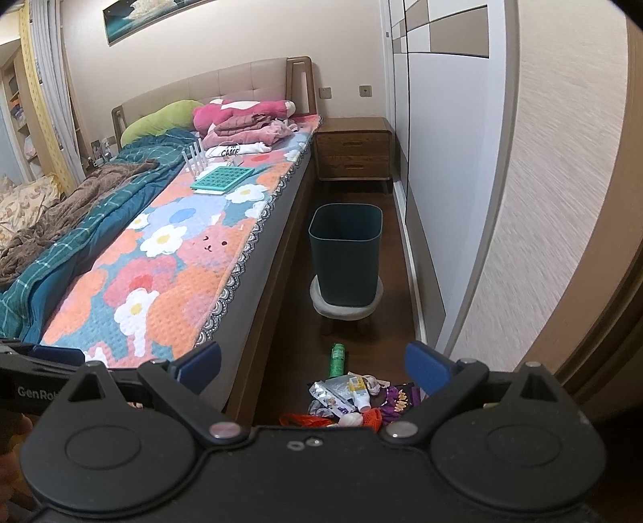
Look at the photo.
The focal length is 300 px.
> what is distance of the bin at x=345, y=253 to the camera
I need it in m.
Estimated at 0.862 metres.
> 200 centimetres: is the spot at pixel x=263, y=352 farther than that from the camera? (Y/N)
N
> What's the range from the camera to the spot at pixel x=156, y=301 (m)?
Maybe 0.661 metres.
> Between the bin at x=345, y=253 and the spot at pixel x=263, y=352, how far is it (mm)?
The distance is about 377 millimetres.
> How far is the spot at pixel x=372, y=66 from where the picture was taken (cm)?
Roughly 165.5 centimetres from the viewpoint.
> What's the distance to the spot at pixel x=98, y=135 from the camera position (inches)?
Its depth is about 79.6 inches.
